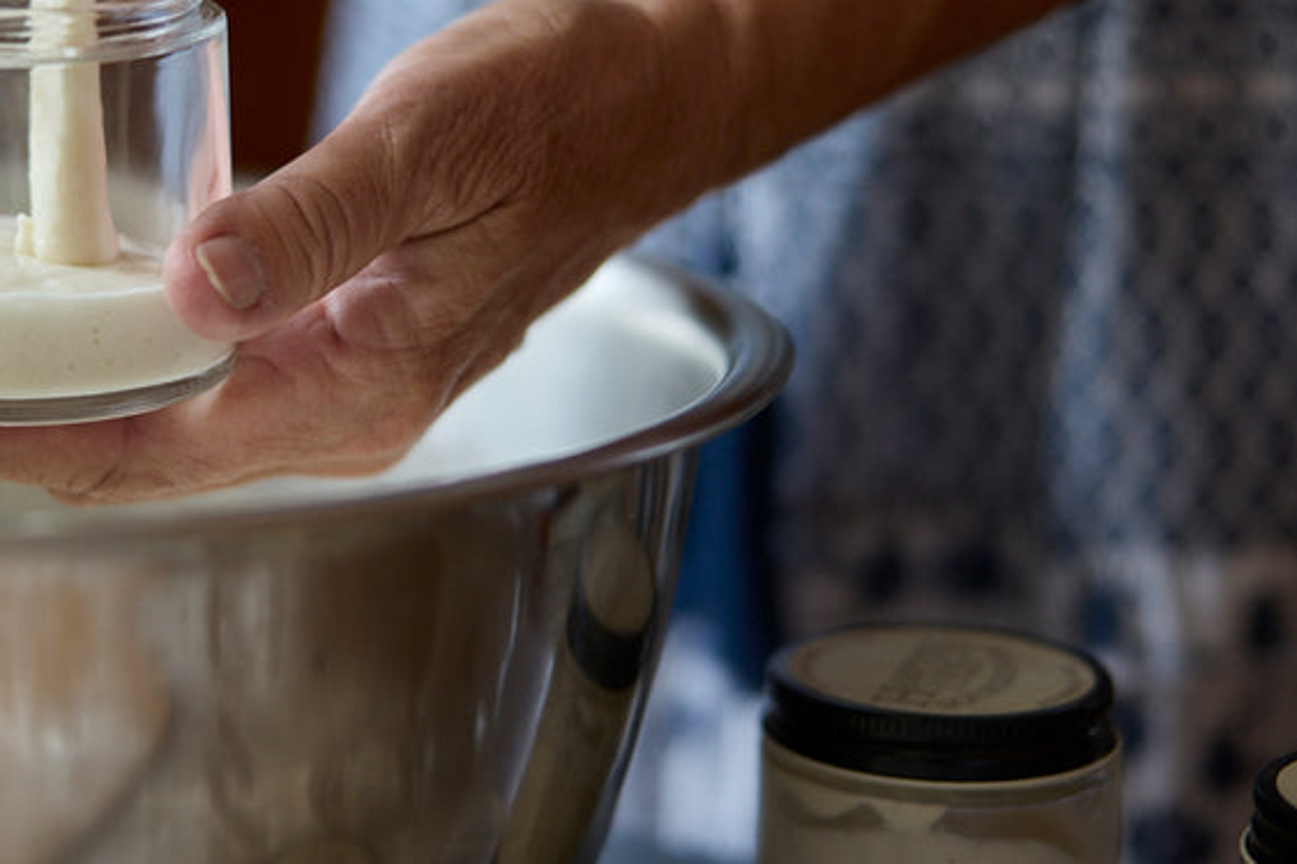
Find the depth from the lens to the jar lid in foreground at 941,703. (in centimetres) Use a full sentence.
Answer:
Looking through the camera, the jar lid in foreground at 941,703 is about 90.6 centimetres away.
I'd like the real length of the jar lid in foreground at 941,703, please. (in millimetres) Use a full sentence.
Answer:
The span of the jar lid in foreground at 941,703 along its longest direction is 69 millimetres.
